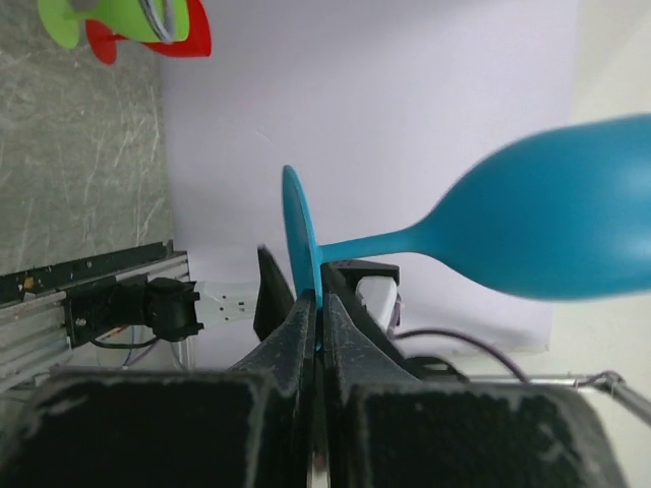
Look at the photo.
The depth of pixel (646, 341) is 86.7 cm.
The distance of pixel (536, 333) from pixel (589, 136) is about 84.5 cm.
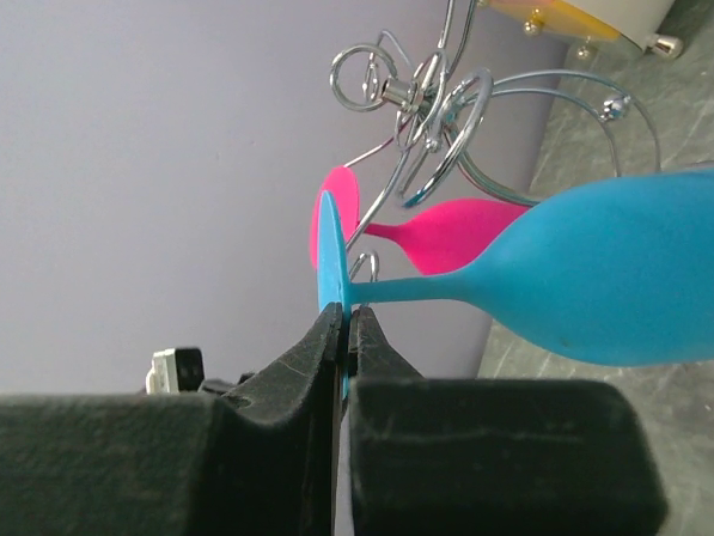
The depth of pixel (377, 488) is 3.0 cm.
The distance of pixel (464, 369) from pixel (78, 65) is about 69.2 cm.
